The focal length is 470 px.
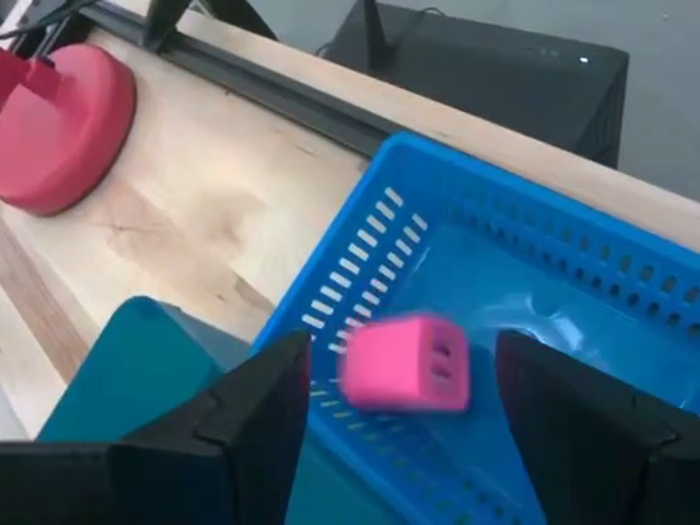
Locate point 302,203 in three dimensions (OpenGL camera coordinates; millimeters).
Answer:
(-28, 35, -281)

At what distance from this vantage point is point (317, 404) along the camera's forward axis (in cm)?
17.9

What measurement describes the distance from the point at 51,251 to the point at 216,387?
0.37m

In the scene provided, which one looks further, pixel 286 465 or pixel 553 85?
pixel 553 85

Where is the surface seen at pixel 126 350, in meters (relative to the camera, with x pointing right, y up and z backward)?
(-0.107, -0.042, -0.229)

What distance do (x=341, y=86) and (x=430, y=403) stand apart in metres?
0.20

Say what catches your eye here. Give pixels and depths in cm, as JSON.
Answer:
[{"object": "blue bin", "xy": [592, 314], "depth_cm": 19.3}]

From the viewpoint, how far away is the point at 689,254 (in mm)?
141

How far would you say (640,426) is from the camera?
0.205 feet

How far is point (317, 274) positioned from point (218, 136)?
183 millimetres

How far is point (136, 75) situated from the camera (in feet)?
1.32

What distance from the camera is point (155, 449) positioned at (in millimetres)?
42

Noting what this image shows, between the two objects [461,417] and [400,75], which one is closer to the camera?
[461,417]

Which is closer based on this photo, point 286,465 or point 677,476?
point 677,476

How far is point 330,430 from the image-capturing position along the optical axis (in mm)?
165

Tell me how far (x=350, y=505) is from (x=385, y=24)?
2.598 ft

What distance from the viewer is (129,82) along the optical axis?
388 mm

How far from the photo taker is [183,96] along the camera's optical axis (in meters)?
0.37
